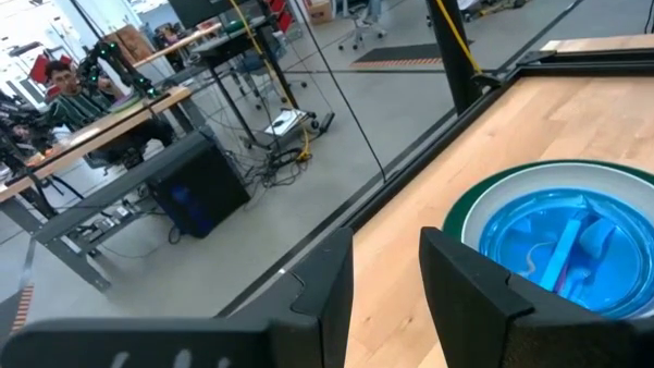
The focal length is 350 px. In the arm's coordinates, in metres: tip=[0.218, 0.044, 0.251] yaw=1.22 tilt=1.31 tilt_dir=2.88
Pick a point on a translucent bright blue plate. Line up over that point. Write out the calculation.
Translucent bright blue plate: at (613, 272)
Spot straight below the gripper: below the image
Offset right in the image ≈ 0.162 m
Offset up in the image ≈ 0.138 m
Image right, in the arm's axes = (cos(yaw), sin(yaw)) = (cos(1.22), sin(1.22)) = (0.344, 0.939)
Image up, in the arm's axes = (-sin(yaw), cos(yaw)) = (-0.939, 0.344)
Move = offset right × image right + offset up × image up = 0.162 × (0.344, 0.939) + 0.138 × (-0.939, 0.344) = (-0.074, 0.200) m
Target = tip + move = (0.218, 0.044) + (-0.074, 0.200) = (0.144, 0.244) m
Distance to move = √((-0.074)² + 0.200²) = 0.213 m
Lined up to begin with (within 0.02 m)? 0.213 ≥ 0.02, so no
